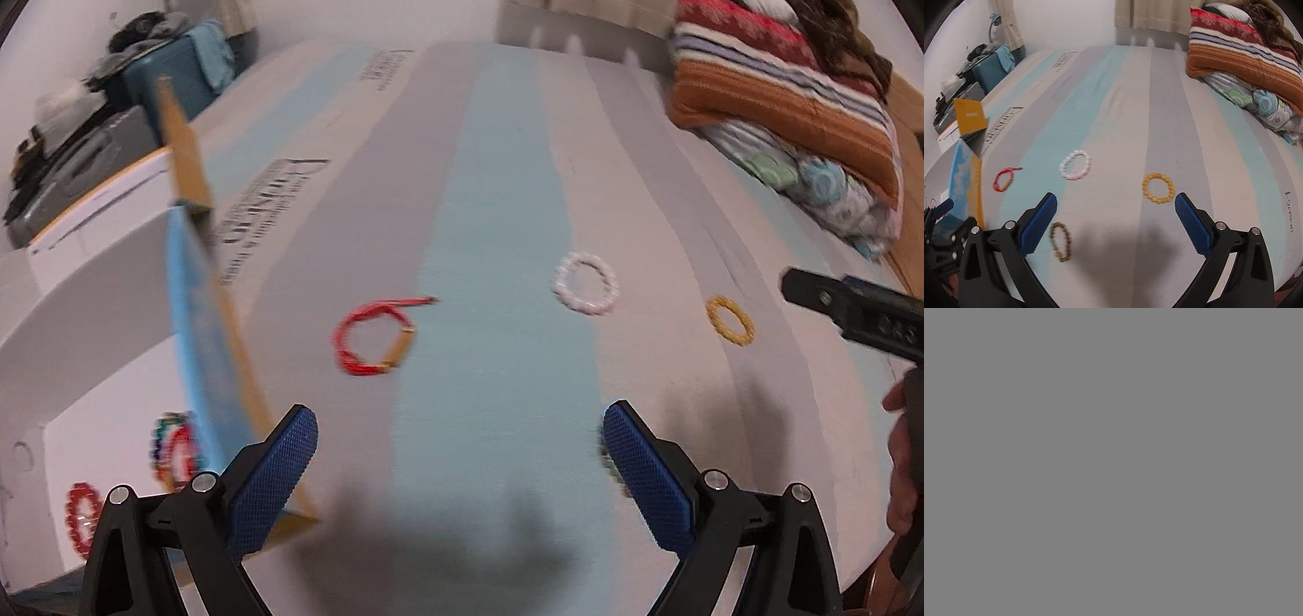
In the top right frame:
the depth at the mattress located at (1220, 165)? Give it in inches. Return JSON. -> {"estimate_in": 11.6}
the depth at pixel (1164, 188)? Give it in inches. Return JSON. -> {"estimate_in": 10.7}
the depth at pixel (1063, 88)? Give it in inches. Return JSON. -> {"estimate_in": 20.6}
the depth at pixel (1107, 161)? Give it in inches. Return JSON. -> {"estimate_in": 12.2}
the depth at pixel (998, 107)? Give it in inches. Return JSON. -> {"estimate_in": 19.3}
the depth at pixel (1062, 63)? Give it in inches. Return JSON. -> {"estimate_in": 27.3}
